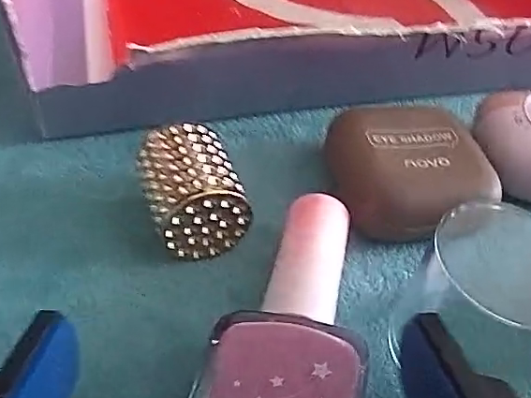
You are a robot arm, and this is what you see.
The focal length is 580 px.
Tell me which way the shallow lilac box at pixel 52,100 should move sideways to be centred in the frame.
A. right
B. left
A
To reach the brown eye shadow case at pixel 408,170, does the shallow lilac box at pixel 52,100 need to go left or right, judging by the image?
A. right
B. left
A
As the image shows it, is the brown eye shadow case at pixel 408,170 left or right of the gold studded cylinder at pixel 195,189?
A. left
B. right
B
Do you think the gold studded cylinder at pixel 195,189 is too wide for the gripper fingers if they open to 60 mm?
A. Yes
B. No
B
in the photo, does the shallow lilac box at pixel 52,100 have to go down or up to get to the brown eye shadow case at pixel 408,170?
A. up
B. down
B
Quick one: in the image, is the gold studded cylinder at pixel 195,189 down or up from the shallow lilac box at pixel 52,100?
A. down
B. up
A
